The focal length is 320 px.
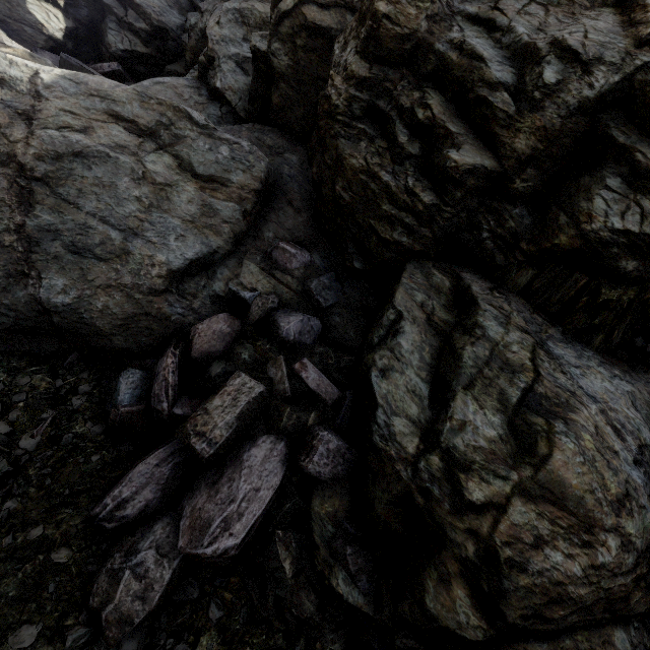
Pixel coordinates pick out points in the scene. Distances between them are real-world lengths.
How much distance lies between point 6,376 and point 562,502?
6029mm

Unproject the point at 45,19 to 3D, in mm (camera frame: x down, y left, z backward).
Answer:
(-8672, 7950, -9234)

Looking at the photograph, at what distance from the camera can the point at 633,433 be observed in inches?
108

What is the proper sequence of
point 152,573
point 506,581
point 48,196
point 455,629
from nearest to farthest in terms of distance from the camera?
point 506,581 → point 455,629 → point 152,573 → point 48,196

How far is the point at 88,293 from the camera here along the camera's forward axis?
4.30 m

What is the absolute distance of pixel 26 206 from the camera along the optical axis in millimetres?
4105

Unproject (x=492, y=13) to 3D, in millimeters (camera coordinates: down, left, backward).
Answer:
(-3567, -1915, -3725)

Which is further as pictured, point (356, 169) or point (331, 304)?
point (331, 304)

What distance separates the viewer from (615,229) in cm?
310

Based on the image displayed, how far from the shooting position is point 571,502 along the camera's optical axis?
2.42 m

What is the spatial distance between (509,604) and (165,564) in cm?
295

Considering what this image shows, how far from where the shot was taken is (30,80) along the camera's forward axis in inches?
163

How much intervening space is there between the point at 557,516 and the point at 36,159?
6.61m

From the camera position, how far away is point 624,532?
2363 millimetres

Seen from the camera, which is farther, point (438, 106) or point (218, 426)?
point (438, 106)

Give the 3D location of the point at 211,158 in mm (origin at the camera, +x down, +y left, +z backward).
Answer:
(-2553, 1741, -4996)

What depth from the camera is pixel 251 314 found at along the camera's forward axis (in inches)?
188

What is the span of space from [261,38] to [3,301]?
6.65 meters

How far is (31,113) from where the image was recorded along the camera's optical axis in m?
4.13

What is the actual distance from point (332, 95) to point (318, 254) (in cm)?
216

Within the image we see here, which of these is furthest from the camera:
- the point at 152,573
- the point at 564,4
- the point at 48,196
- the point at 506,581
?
the point at 48,196

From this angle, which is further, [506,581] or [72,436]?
[72,436]

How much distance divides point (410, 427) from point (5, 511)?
4.00 meters
